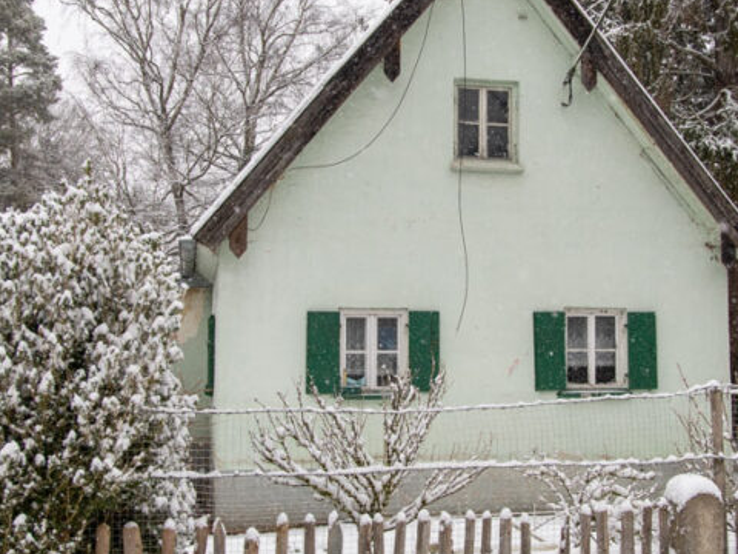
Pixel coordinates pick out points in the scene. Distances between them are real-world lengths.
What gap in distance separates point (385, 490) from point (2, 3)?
26218 mm

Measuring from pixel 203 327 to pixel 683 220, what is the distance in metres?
7.79

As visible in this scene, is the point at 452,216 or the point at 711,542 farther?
the point at 452,216

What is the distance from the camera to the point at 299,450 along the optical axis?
9.69 metres

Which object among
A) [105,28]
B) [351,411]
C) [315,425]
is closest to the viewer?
[351,411]

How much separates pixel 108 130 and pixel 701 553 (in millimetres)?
24291

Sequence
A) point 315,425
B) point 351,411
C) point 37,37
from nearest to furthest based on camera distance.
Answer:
1. point 351,411
2. point 315,425
3. point 37,37

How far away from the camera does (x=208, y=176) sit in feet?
86.3

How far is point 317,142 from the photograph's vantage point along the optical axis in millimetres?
10538

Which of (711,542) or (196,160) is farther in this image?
(196,160)

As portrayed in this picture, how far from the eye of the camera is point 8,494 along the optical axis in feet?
12.0

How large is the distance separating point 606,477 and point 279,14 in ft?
61.2

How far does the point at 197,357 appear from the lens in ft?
50.2

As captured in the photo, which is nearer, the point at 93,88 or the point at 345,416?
the point at 345,416

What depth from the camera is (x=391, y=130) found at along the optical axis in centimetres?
1072

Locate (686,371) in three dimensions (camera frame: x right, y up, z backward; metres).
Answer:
(4.05, -1.20, -11.14)

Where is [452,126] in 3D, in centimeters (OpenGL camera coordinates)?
(103, 183, -1084)

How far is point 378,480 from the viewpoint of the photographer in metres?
7.62

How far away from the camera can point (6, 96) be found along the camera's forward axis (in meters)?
27.7

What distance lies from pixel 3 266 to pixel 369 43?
710cm

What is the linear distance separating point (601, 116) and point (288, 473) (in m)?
6.61

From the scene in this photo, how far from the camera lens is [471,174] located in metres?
10.8

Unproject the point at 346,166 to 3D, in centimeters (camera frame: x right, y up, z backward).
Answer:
(-25, 130, -1058)
